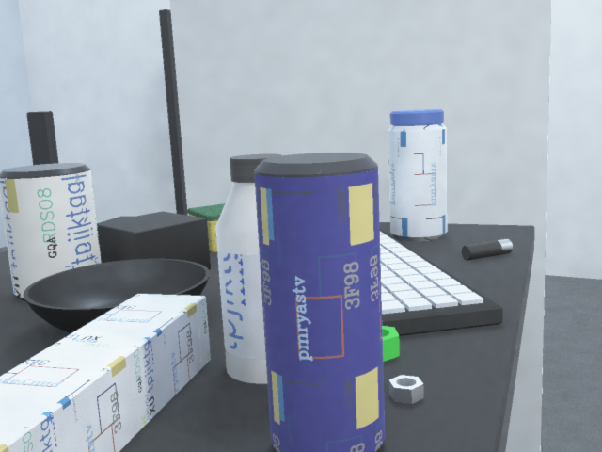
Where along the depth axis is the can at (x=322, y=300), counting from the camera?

Roughly 10.5 inches.

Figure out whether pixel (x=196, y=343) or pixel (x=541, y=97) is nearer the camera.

Pixel (x=196, y=343).

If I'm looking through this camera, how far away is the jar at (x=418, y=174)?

Roughly 27.2 inches.

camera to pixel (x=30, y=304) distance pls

Roughly 17.5 inches.

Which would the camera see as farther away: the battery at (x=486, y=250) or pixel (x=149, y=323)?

The battery at (x=486, y=250).

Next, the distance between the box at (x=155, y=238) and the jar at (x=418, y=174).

Roughly 11.0 inches.

